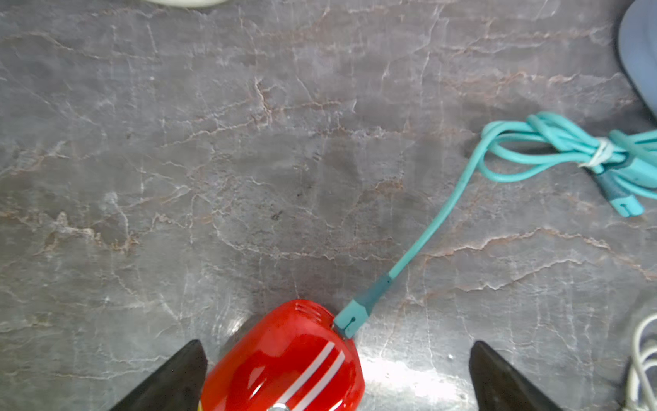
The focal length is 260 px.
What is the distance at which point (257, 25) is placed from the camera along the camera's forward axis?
12.5 centimetres

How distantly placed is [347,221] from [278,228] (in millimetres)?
33

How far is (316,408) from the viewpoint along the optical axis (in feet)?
0.312

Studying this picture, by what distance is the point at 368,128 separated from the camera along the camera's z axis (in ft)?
0.415

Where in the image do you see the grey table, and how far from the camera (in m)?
[162,141], 0.124 m

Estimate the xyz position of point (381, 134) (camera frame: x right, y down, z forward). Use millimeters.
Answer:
(26, -32, 127)

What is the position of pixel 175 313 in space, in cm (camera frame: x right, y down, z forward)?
(-7.3, 4.8, 12.6)

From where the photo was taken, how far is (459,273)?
12.9cm

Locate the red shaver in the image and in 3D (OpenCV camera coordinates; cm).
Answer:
[282, 381], at (-1.7, 6.1, 9.5)

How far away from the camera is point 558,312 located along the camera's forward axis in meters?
0.131

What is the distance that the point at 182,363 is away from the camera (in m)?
0.085

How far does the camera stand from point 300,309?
11.0 centimetres

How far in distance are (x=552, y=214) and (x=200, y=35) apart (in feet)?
0.630

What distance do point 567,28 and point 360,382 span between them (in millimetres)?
187

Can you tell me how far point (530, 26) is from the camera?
0.127 m

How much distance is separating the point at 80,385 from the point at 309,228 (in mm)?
127
